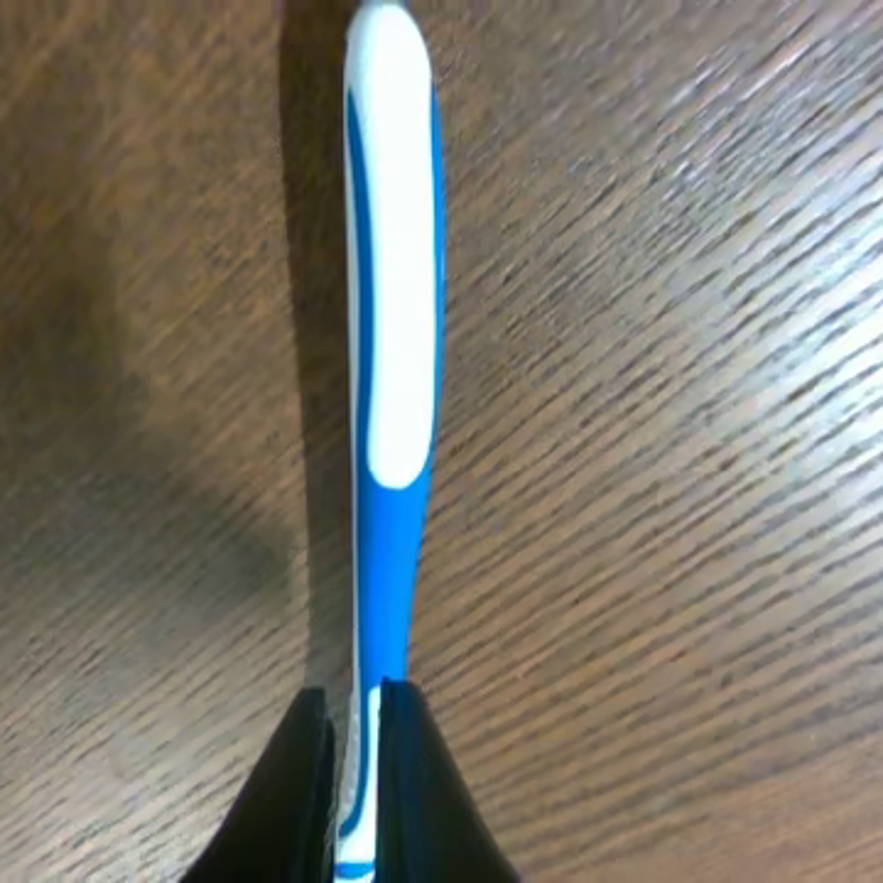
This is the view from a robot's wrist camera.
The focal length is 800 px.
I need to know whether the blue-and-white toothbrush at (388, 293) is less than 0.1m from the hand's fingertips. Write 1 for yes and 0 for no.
1
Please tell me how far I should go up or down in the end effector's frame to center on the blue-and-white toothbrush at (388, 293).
up by 0.049m
